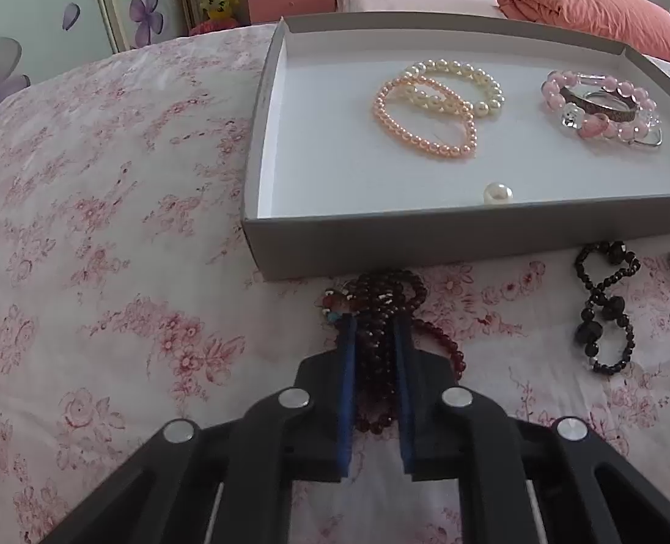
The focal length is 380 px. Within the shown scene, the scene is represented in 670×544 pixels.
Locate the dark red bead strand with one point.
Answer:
(386,307)

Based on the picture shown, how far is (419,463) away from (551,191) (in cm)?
15.4

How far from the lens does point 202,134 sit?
0.670 feet

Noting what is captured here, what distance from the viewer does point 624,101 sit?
20.1 centimetres

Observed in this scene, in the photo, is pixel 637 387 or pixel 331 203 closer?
pixel 637 387

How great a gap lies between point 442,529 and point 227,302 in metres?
0.110

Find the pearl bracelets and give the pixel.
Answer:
(438,106)

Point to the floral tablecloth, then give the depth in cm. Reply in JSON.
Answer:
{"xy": [71, 264], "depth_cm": 15.5}

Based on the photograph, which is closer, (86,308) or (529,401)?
(529,401)

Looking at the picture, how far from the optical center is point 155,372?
12.5cm

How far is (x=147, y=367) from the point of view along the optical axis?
126 millimetres

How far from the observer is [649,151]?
0.179 metres

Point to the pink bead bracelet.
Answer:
(600, 106)

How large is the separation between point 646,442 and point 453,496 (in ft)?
0.255

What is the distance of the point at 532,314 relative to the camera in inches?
5.05

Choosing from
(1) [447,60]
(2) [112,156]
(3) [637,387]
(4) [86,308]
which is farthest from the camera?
(1) [447,60]

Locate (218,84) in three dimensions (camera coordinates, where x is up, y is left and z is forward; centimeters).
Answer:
(13.3, 8.8, 24.0)

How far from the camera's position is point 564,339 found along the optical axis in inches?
4.77

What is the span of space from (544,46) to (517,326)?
26.3 centimetres

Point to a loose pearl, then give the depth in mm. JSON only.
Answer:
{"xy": [497, 192], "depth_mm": 149}

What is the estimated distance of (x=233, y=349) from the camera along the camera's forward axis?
0.426 feet

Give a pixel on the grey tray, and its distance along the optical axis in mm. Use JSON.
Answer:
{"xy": [499, 234], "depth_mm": 126}

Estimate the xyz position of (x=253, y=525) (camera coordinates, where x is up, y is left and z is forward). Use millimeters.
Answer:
(-40, 14, 48)
